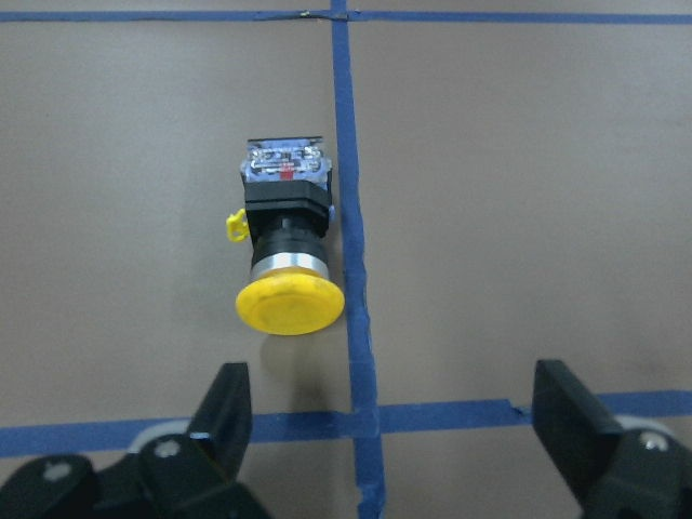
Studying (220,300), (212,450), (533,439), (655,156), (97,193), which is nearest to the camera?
(212,450)

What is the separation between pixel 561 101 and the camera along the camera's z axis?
10.82 inches

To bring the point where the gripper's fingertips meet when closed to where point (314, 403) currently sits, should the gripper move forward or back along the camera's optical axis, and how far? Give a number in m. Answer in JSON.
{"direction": "forward", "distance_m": 0.026}

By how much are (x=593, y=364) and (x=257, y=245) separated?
5.44 inches

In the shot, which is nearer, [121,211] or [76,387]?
[76,387]

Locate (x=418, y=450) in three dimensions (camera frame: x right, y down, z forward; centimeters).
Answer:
(2.3, 6.8, 17.9)

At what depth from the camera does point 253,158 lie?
207 mm

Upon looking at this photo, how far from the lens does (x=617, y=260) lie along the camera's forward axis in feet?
0.733

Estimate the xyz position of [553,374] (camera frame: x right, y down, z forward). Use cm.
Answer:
(5.3, 3.1, 13.5)

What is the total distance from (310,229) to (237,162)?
0.071m

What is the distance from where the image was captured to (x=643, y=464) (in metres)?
0.095

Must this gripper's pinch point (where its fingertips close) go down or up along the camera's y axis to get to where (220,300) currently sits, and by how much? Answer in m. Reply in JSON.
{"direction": "up", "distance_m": 0.021}

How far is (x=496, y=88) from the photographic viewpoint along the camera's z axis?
10.94 inches

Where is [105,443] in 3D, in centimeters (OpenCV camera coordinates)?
(-8.7, 6.5, 17.5)

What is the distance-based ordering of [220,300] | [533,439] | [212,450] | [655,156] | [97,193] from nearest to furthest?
1. [212,450]
2. [533,439]
3. [220,300]
4. [97,193]
5. [655,156]

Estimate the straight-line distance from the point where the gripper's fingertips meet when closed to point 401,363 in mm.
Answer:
36

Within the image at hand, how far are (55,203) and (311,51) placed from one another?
0.513ft

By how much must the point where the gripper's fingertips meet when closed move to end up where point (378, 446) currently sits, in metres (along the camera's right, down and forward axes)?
(-0.003, 0.028, 0.020)

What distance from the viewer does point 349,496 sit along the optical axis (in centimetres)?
17.0

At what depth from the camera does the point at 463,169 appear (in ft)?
0.810

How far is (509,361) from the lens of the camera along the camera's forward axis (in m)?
0.197

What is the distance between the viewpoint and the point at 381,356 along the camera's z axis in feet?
0.644

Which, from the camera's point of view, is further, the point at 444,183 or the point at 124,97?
the point at 124,97

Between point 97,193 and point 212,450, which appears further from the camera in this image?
point 97,193

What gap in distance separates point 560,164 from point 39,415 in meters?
0.248

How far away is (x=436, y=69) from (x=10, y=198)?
0.223 metres

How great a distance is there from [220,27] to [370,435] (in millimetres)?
243
